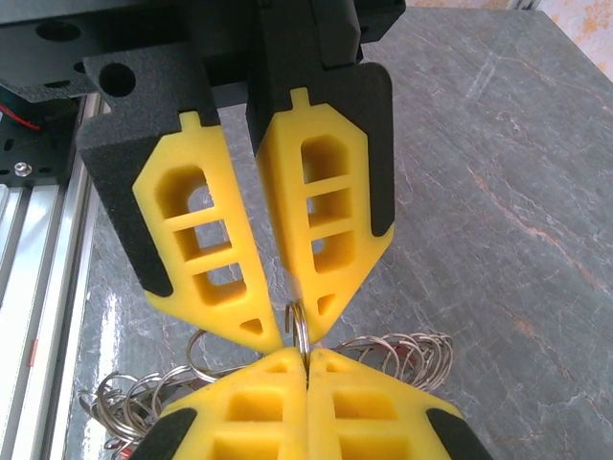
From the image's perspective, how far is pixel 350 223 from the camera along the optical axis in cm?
9.1

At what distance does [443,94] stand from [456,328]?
0.33 metres

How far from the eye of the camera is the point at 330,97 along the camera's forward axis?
0.259ft

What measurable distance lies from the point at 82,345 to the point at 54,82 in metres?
0.25

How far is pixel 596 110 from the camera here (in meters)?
0.52

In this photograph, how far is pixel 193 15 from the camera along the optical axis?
71 millimetres

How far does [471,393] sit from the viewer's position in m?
0.29

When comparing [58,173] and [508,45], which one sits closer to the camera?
[58,173]

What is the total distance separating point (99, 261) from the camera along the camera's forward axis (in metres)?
0.31

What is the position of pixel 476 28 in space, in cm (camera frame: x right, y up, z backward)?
(27.4, 32.7, -61.2)

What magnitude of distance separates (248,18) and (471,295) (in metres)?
0.32

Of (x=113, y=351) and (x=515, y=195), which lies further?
(x=515, y=195)

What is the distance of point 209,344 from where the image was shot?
11.19 inches

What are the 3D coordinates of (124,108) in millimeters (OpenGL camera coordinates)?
(-35, 22, -70)

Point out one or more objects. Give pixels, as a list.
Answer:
- keyring (298, 326)

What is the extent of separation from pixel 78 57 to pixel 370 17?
0.07 m

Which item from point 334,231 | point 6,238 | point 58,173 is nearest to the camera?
point 334,231

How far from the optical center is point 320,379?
2.90 inches
